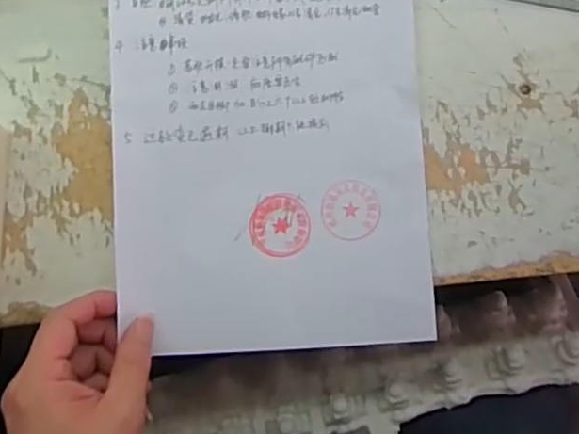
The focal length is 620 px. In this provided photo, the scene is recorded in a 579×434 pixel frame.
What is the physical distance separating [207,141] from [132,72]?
0.07 meters

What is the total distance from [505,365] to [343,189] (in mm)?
248

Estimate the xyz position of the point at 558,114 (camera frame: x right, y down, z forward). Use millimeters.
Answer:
(194, -74, 423)

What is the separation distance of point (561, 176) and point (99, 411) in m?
0.33

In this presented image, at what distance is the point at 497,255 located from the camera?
1.380 ft

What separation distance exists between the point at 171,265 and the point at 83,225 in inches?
2.70

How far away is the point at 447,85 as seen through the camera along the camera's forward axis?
42.9cm

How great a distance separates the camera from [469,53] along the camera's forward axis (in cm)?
42.8

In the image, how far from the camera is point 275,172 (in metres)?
0.43

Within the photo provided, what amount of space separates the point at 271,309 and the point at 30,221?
175 mm

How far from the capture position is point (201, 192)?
1.417 ft

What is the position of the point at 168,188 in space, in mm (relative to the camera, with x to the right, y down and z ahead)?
(-81, -21, 428)

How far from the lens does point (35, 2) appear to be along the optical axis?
45.2 centimetres

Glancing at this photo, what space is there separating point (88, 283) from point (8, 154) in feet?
0.34

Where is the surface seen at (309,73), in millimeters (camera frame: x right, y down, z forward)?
(15, -102, 429)

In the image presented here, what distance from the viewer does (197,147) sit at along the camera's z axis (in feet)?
1.41

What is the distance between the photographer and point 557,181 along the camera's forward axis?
1.378 feet

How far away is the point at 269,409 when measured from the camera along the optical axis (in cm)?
60.7
